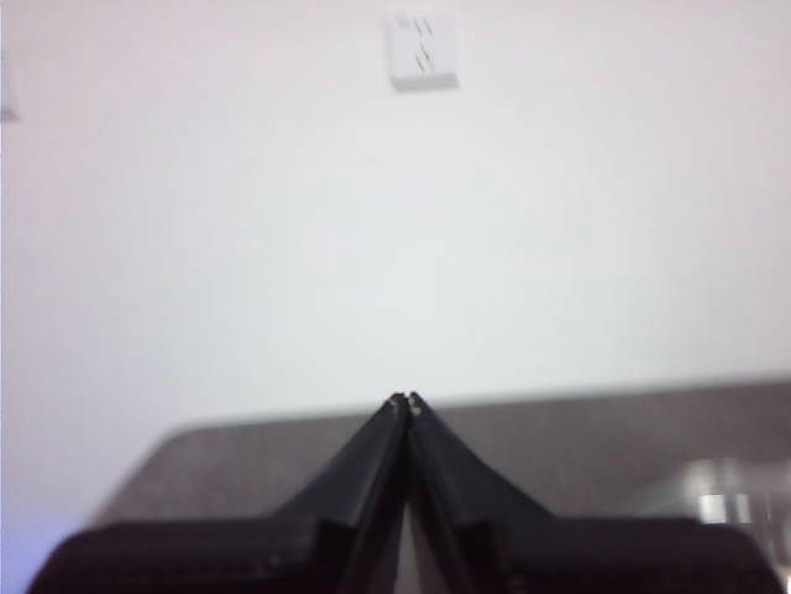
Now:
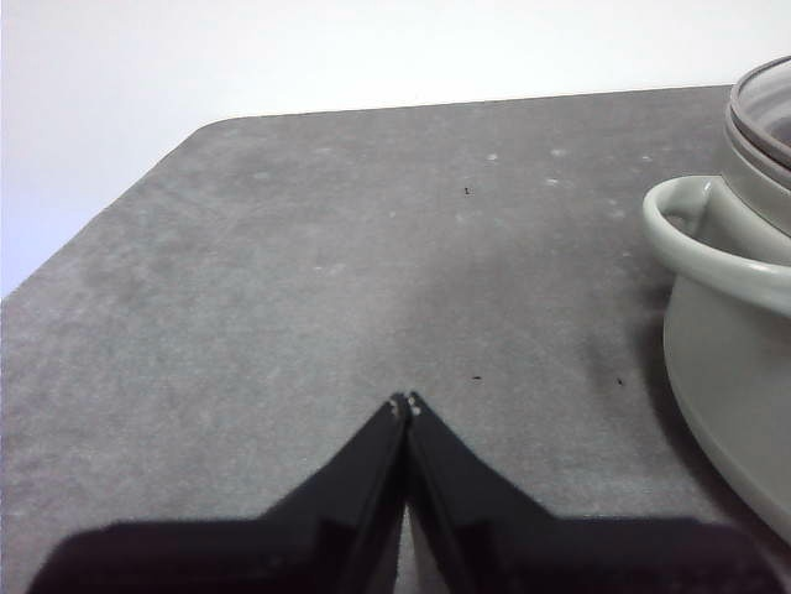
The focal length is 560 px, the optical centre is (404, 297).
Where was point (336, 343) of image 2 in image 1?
out of view
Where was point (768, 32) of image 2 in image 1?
[645, 352]
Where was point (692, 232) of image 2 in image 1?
out of view
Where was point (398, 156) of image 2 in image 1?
hidden
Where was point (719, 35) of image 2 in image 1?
[607, 356]
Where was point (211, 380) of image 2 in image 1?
out of view
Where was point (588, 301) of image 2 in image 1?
out of view
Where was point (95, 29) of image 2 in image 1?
[76, 361]
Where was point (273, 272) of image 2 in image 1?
out of view
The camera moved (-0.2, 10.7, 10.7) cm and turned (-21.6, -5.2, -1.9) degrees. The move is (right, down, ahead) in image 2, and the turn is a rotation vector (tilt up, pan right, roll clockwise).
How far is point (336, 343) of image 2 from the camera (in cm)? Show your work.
Match in image 1: out of view, so can't triangulate
Depth ≈ 33.9 cm
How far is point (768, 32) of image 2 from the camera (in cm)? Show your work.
Match in image 1: (645, 352)
Lens distortion: small
Without the rotation = (645, 352) rotated by (21.6, 5.2, 1.9) degrees = (719, 144)
Disparity in y = 144 - 32 = 112 px
Pixels from centre = 144 - 297 = -153 px
Depth = (focal length * move down - pixels from centre * move ahead) / disparity = (560 * 10.7 - (-153) * 10.7) / 112 = (5992 - (-1637.1)) / 112 = 7629.1 / 112 = 68.1 cm
